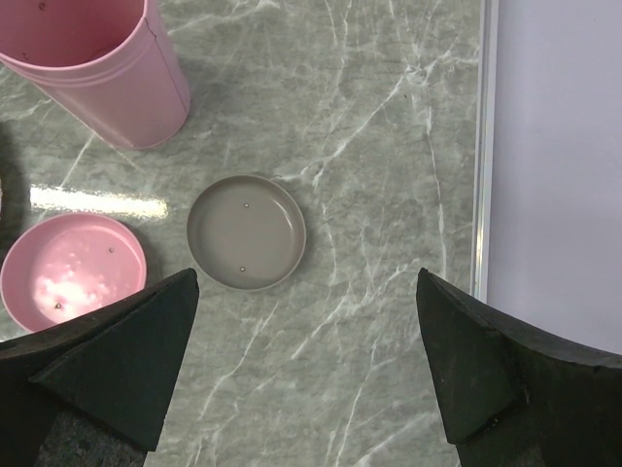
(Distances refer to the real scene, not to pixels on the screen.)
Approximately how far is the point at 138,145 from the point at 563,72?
0.426 m

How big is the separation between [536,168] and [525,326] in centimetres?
37.4

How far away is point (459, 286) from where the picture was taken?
16.46 inches

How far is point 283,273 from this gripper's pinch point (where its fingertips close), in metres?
0.227

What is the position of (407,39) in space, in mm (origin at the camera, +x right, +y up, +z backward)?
(102, 217, -430)

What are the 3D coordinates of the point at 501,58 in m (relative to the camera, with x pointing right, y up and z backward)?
(0.220, 0.206, -0.452)

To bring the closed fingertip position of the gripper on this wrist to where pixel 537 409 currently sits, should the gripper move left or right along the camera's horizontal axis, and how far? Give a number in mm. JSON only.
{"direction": "right", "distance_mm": 43}

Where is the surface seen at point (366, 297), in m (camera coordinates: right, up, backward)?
(0.051, -0.069, -0.400)

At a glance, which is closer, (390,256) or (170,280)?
(170,280)

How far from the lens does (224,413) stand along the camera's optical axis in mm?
367

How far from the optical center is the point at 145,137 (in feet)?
1.148

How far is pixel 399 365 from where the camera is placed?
400 mm

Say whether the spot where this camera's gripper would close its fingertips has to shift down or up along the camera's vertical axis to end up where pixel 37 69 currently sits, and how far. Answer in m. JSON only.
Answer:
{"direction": "up", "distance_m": 0.112}

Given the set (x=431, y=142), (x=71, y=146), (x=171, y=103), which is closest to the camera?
(x=171, y=103)

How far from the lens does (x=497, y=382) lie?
81 millimetres

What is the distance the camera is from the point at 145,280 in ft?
1.124

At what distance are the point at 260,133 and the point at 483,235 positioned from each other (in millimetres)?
268

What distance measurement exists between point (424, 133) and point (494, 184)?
0.332ft

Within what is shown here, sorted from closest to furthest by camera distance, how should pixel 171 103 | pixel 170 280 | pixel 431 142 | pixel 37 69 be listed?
pixel 170 280 → pixel 37 69 → pixel 171 103 → pixel 431 142

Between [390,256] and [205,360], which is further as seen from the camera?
[390,256]

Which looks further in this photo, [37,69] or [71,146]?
[71,146]

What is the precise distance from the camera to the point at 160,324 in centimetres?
11.5

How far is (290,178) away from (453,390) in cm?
31.3

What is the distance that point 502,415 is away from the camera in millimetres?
78

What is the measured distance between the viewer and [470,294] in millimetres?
420

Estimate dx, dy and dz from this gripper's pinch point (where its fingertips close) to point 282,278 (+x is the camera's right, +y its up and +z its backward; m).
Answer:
(-0.028, -0.026, -0.213)

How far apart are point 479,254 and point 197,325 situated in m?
0.309
